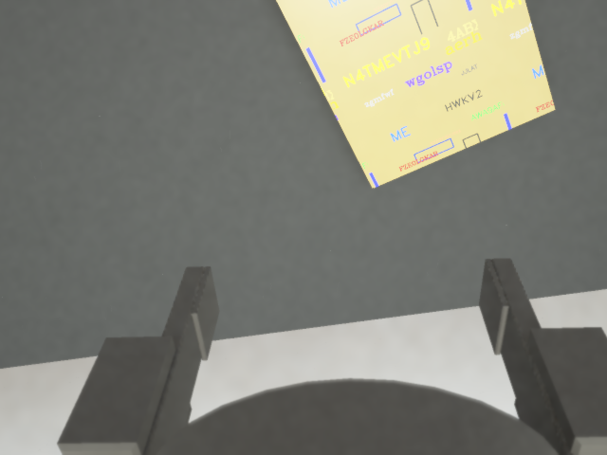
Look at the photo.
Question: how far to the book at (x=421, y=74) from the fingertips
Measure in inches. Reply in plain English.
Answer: The book at (x=421, y=74) is 11.8 in away.

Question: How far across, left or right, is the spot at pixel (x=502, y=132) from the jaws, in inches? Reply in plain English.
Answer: 5.3 in to the right or so.

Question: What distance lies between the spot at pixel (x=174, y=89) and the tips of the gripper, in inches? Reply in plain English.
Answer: approx 12.8 in

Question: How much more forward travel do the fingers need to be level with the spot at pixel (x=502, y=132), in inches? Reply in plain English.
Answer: Still 11.6 in.

